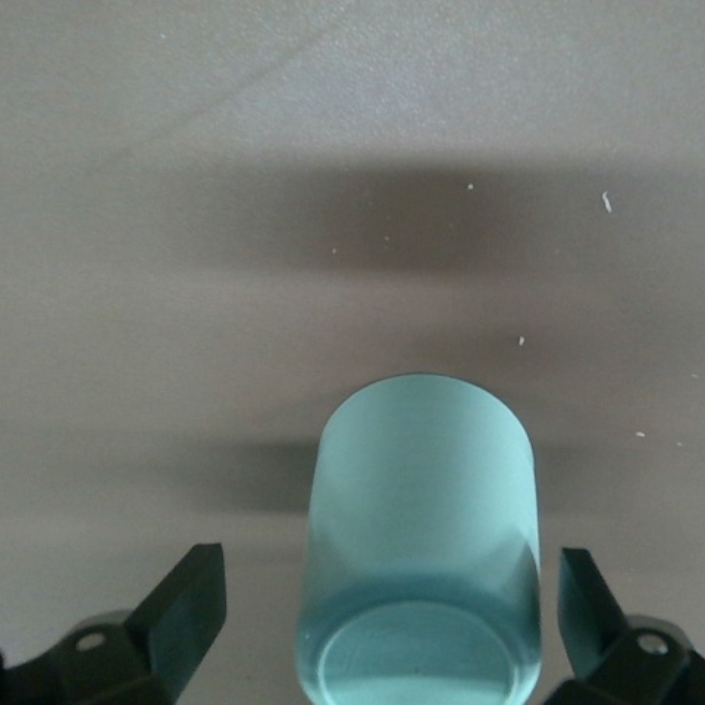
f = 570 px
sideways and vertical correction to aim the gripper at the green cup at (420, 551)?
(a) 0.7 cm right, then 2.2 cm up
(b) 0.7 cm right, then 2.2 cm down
a
